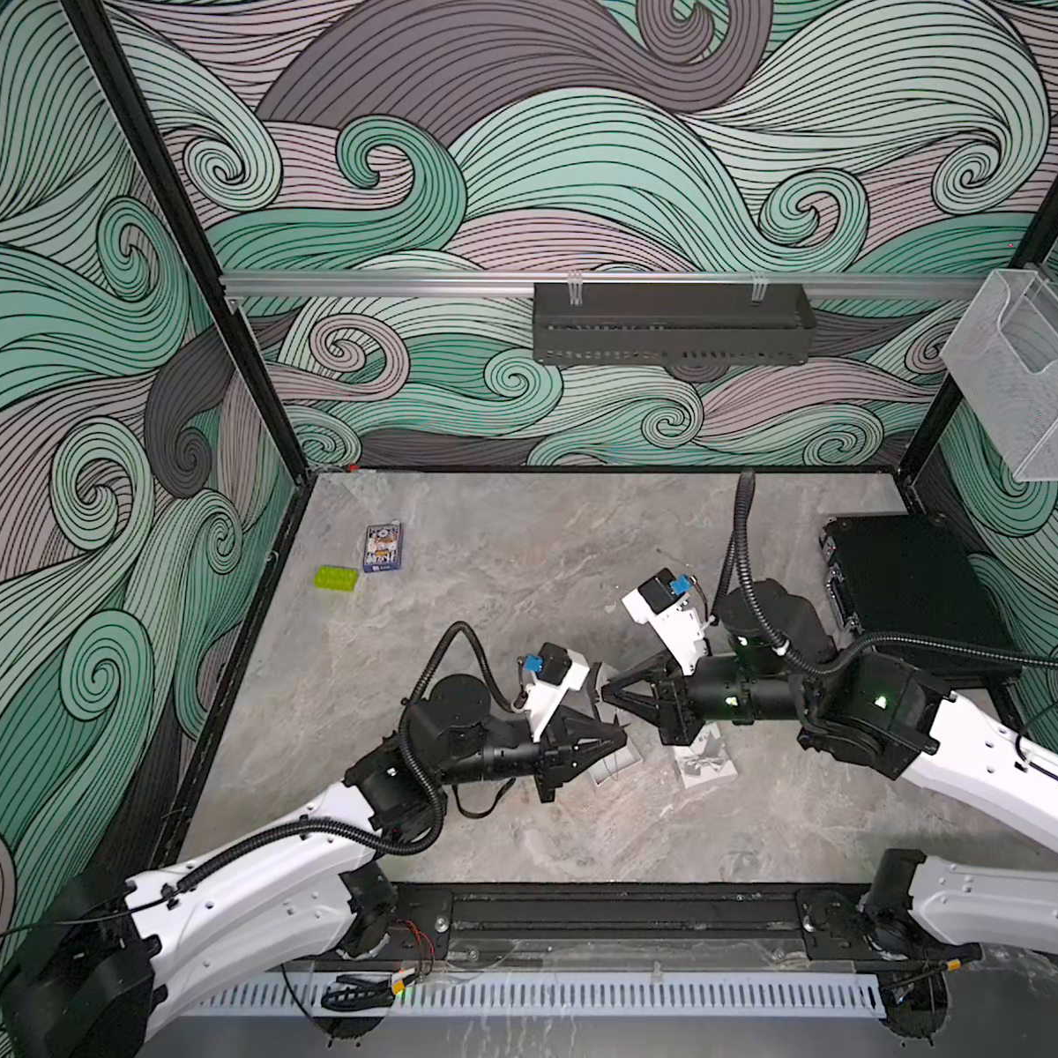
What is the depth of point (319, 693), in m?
0.943
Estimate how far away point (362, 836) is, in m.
0.538
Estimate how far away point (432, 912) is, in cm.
75.3
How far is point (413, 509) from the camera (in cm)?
117.8
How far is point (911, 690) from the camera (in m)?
0.483
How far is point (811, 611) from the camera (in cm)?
49.0
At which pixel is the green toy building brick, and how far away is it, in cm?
(325, 578), 105.4 cm
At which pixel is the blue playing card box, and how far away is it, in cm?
(383, 540), 110.5 cm
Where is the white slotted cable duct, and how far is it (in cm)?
(277, 994), 70.9 cm
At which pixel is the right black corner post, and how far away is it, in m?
(927, 432), 1.188 m
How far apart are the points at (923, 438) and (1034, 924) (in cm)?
88.9
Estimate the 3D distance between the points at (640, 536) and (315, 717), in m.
0.594
